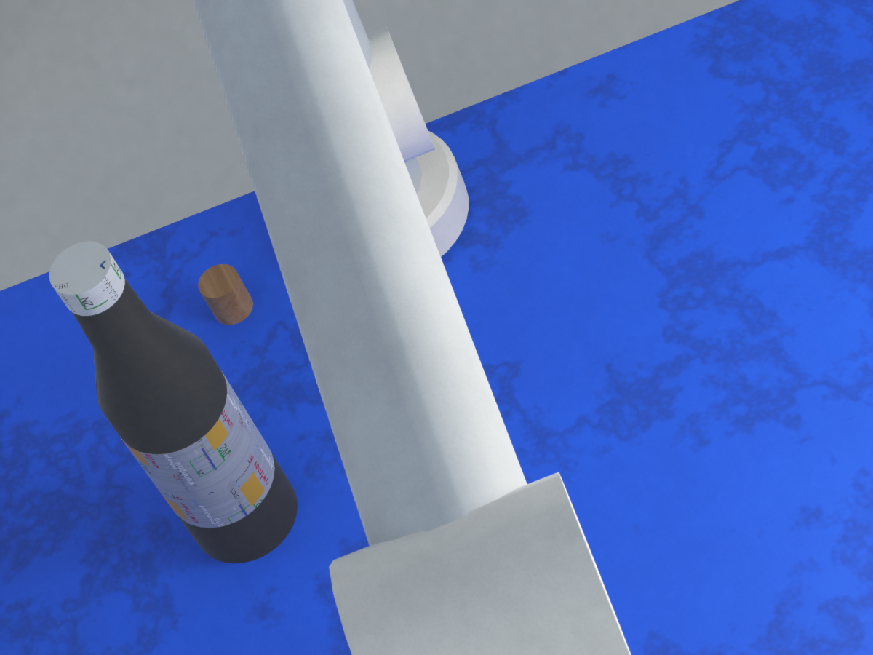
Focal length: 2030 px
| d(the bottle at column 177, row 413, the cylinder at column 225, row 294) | 194 mm |
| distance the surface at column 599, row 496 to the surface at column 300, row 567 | 164 mm |
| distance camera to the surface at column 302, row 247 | 718 mm |
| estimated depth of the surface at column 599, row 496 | 1059 mm |
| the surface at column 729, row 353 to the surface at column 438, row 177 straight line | 200 mm |
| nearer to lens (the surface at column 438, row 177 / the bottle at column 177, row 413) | the bottle at column 177, row 413 |
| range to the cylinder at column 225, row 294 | 1166 mm |
